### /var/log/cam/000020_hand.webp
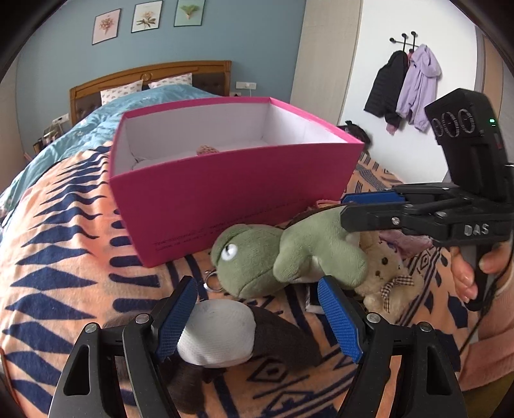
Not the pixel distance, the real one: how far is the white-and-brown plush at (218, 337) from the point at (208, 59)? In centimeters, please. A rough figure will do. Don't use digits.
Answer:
two hundred thirty centimetres
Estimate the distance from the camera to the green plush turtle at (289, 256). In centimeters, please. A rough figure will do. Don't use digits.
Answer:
thirteen centimetres
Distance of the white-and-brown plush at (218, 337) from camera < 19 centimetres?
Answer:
yes
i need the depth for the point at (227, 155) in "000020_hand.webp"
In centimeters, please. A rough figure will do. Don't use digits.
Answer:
fourteen centimetres
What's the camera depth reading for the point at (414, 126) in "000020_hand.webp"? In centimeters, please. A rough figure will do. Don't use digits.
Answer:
one hundred one centimetres
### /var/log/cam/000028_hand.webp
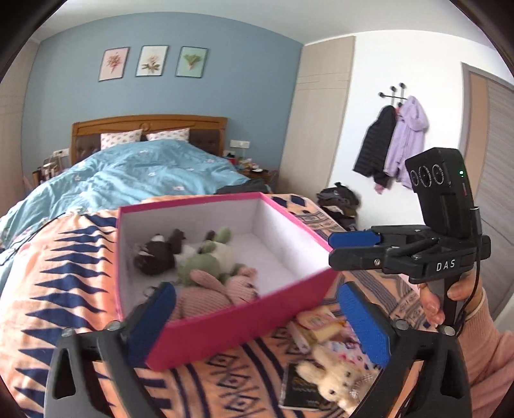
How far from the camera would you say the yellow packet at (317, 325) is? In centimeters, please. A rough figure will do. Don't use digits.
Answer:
twenty-five centimetres
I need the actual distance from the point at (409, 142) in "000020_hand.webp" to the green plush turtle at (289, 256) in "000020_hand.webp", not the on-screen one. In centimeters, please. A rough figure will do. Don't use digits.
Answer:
one hundred sixty-three centimetres
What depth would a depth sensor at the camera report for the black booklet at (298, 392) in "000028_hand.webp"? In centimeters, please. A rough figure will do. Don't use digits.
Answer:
seventeen centimetres
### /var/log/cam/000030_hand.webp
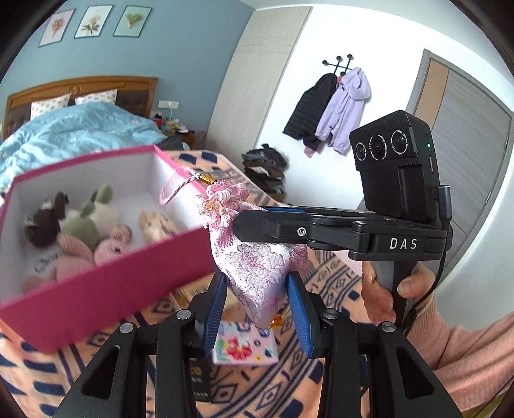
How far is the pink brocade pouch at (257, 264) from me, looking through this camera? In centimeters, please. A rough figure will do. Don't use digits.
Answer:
eleven centimetres
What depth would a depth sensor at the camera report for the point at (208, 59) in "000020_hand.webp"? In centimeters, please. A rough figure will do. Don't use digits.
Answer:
one hundred forty-five centimetres
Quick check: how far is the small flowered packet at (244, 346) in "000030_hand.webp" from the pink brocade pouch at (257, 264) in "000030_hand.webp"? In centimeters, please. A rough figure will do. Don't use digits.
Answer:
thirteen centimetres
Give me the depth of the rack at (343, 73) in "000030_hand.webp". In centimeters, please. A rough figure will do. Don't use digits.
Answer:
one hundred eleven centimetres
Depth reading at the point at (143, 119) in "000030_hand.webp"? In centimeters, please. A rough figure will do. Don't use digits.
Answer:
one hundred twenty-nine centimetres
